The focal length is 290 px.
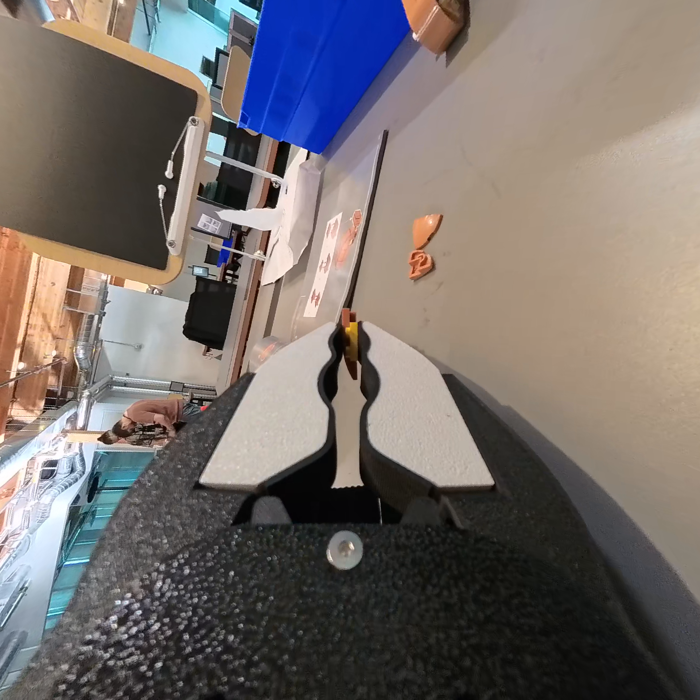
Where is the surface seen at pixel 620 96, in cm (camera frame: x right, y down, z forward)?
(8.6, -8.1, 9.4)

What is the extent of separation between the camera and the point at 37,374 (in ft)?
16.344

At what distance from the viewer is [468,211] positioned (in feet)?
0.467

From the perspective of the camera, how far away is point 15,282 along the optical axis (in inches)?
161.45

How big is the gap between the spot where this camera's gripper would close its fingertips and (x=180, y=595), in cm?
11.3

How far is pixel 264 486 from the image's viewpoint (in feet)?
0.205

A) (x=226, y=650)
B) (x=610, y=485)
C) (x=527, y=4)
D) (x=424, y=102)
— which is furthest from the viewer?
(x=424, y=102)

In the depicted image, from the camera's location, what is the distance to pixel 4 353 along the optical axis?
414.5 centimetres

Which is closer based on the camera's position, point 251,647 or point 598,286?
point 251,647

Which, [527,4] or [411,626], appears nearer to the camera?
[411,626]

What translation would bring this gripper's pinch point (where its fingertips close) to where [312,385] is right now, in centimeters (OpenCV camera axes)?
(-1.1, 2.1, -5.4)

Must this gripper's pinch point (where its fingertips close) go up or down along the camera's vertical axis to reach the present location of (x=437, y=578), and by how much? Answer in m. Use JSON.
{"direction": "down", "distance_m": 0.046}

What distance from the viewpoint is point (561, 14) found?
117 mm

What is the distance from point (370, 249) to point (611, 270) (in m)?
0.157

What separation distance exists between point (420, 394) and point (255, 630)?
63mm

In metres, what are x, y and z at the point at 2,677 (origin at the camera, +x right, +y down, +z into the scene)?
(-5.269, 4.965, 4.447)

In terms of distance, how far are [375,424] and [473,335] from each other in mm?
72

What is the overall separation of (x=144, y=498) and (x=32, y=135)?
67.5 centimetres

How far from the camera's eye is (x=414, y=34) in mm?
178

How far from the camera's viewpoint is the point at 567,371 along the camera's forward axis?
9.3 cm

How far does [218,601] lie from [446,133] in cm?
21.6

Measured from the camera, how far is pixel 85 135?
0.447 m

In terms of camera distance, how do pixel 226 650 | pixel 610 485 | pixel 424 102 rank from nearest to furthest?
pixel 226 650
pixel 610 485
pixel 424 102

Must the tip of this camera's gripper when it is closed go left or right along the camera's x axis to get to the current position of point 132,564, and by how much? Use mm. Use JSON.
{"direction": "left", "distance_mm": 36}

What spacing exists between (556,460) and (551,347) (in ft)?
0.118

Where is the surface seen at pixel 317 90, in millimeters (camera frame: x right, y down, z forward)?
(-31, -250, 283)

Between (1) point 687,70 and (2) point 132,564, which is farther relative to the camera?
(1) point 687,70
